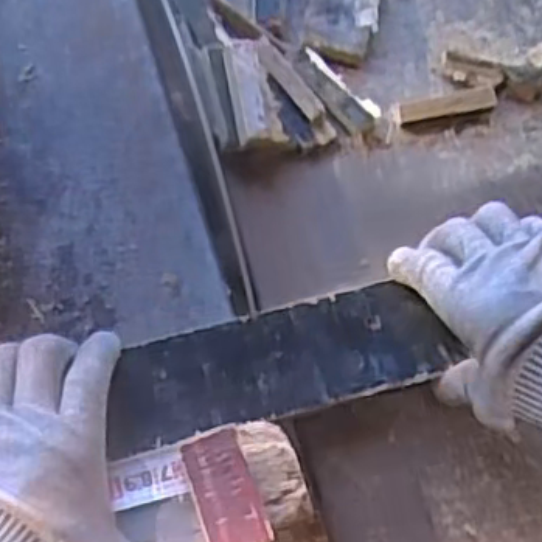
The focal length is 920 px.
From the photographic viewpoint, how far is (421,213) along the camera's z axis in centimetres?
56.4

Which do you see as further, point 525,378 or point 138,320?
point 138,320

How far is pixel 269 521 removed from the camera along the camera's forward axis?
1.495 feet

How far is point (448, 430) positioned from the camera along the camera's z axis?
21.10 inches

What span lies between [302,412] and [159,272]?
0.121 metres

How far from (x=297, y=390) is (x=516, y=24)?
0.931 ft

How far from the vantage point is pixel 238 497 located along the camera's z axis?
0.450 m

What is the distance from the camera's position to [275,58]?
1.882ft

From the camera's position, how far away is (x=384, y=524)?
1.712 feet

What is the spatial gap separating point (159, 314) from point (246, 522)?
0.146m

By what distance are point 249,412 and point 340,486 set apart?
7.3cm

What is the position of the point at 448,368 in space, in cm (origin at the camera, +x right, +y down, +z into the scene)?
(9.8, 5.5, 51.4)

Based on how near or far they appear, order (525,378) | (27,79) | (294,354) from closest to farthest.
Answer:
(525,378) → (294,354) → (27,79)

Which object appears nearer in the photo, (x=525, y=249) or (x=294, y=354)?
(x=525, y=249)

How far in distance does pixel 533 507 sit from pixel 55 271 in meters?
0.312

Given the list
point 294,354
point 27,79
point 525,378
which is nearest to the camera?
point 525,378

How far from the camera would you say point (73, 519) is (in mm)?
422

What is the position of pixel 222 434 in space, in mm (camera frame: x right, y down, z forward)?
(-24, 83, 462)

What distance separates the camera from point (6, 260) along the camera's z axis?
54.4 cm

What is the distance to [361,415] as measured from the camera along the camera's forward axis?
53.4cm

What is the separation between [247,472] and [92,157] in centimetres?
22.5

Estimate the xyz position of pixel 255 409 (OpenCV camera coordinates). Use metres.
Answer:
(-0.009, 0.077, 0.506)

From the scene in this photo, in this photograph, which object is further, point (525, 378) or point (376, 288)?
point (376, 288)
